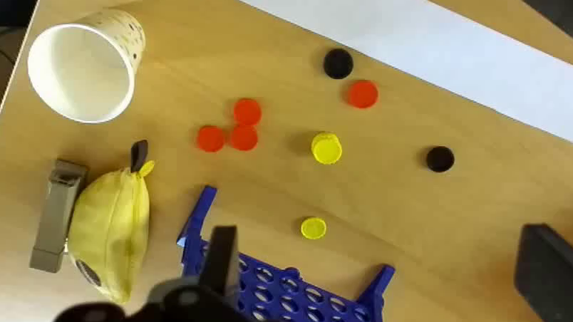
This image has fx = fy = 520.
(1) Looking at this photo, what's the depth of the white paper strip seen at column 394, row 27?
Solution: Approximately 21.3 inches.
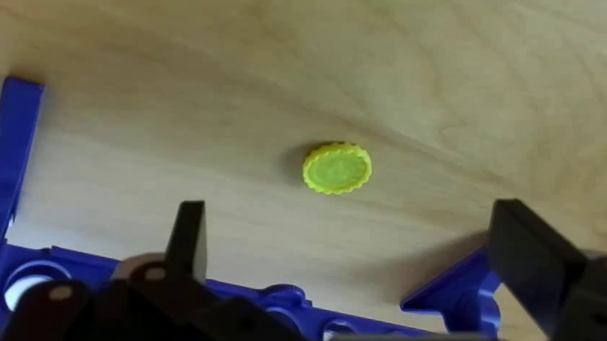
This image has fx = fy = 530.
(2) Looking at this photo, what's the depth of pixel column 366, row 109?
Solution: Approximately 9.0 inches.
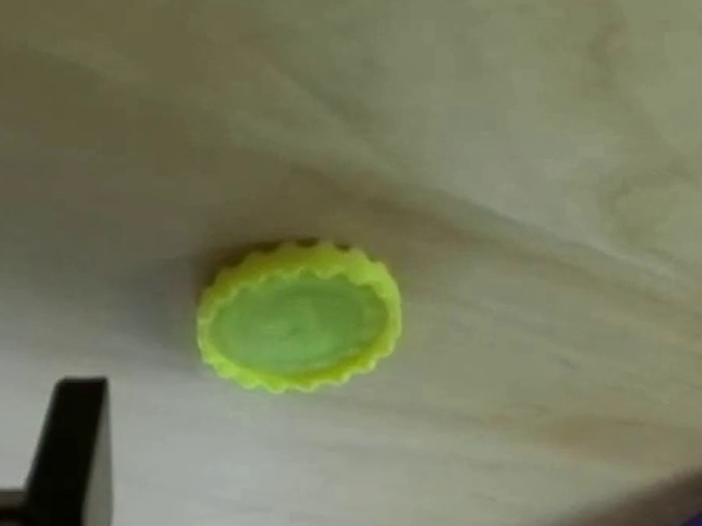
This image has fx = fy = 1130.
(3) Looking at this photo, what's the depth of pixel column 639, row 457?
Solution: Approximately 9.2 inches.
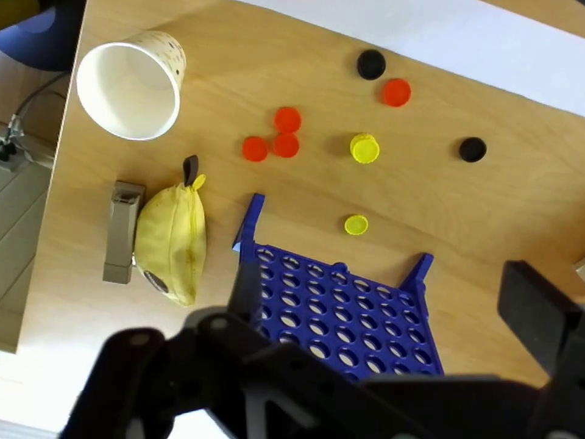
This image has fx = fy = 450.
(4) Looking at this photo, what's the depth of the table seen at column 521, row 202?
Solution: Approximately 23.5 inches.
